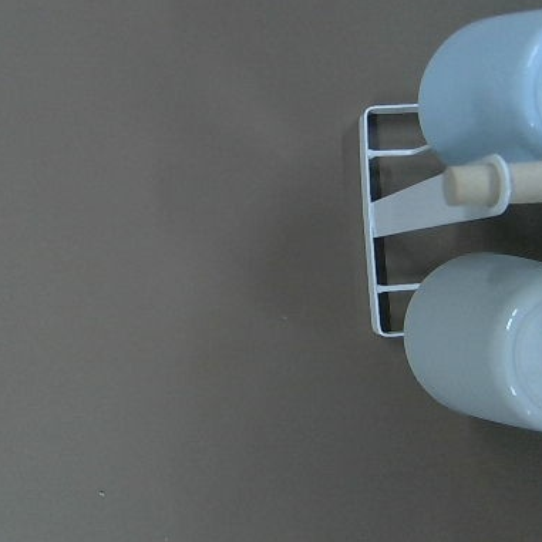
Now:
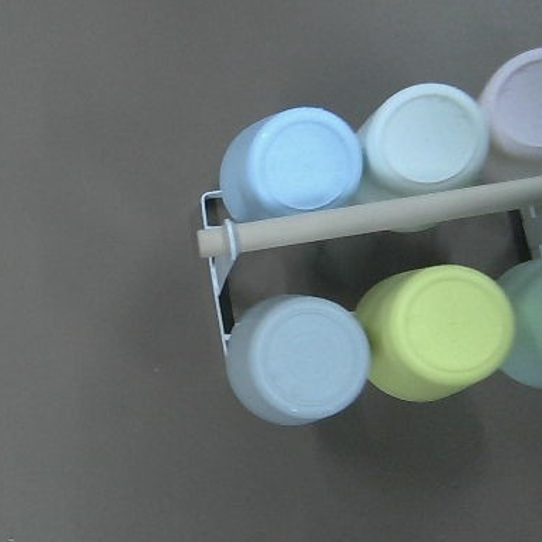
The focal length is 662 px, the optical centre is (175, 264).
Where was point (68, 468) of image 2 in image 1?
[171, 419]
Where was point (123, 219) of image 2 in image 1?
[259, 129]
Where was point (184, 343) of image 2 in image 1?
[320, 288]
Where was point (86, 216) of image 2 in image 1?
[214, 121]
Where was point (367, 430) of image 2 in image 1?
hidden
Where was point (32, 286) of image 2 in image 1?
[142, 202]
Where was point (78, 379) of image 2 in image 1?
[190, 318]
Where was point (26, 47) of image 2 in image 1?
out of view
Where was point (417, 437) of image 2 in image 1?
out of view
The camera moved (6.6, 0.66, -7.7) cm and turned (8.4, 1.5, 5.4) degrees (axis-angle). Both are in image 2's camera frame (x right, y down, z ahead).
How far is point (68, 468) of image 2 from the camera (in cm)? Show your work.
Match in image 1: (171, 419)
Lens distortion: small
Corrected for the turn = (171, 419) rotated by (-8.4, -1.5, -5.4) degrees = (173, 526)
Parallax in x = 173 - 68 = 105 px
Pixels from centre = 173 - 175 = -2 px
Depth = (focal length × move right - pixels from centre × move ahead) / parallax = (662 × 6.6 - (-2) × (-7.7)) / 105 = (4369.2 - 15.4) / 105 = 4353.8 / 105 = 41.5 cm
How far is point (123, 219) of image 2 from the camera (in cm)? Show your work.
Match in image 1: (259, 129)
Lens distortion: small
Corrected for the turn = (259, 129) rotated by (-8.4, -1.5, -5.4) degrees = (232, 222)
Parallax in x = 232 - 123 = 109 px
Pixels from centre = 232 - 175 = 57 px
Depth = (focal length × move right - pixels from centre × move ahead) / parallax = (662 × 6.6 - 57 × (-7.7)) / 109 = (4369.2 - (-438.9)) / 109 = 4808.1 / 109 = 44.1 cm
